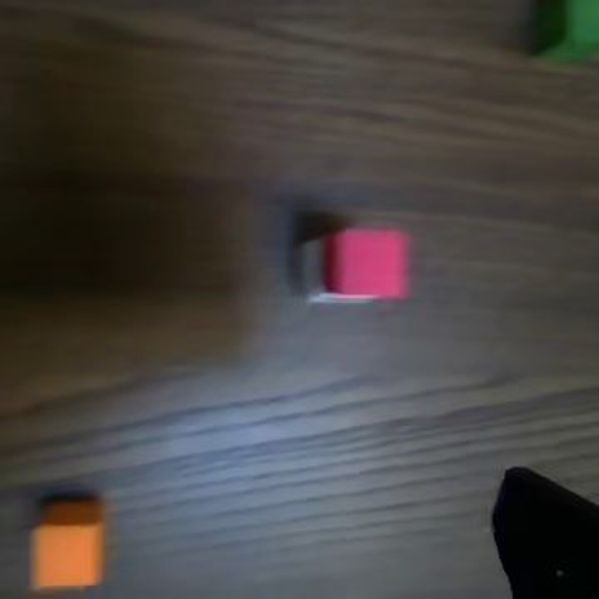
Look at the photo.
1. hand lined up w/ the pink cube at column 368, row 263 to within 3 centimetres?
nope
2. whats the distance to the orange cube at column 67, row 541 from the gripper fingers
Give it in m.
0.158 metres
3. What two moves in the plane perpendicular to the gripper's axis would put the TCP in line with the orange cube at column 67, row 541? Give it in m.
0.073 metres to the left and 0.115 metres down
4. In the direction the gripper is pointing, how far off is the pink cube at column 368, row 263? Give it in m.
0.131 metres
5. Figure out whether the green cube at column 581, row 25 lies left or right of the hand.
right
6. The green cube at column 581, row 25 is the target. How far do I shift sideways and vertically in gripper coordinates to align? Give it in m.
0.147 metres to the right and 0.078 metres up
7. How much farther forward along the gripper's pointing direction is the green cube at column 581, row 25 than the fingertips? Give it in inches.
8.4 inches
